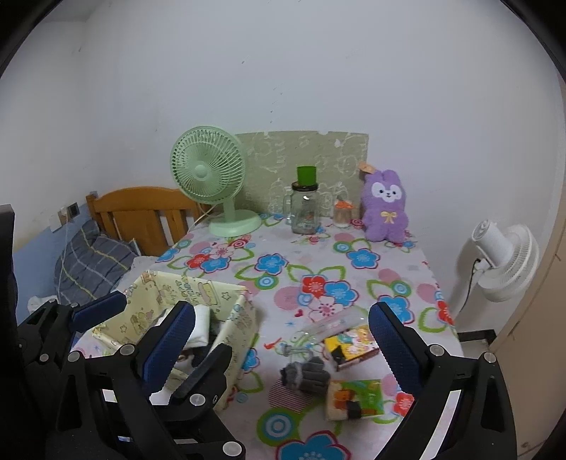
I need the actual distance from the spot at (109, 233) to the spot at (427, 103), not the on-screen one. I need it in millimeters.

1653 millimeters

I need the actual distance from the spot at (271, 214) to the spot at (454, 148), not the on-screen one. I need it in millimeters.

681 millimeters

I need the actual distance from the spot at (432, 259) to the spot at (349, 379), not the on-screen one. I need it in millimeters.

675 millimeters

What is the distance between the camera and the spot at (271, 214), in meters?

0.750 meters

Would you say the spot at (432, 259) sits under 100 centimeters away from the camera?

yes

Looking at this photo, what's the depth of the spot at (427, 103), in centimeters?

45.0 centimeters

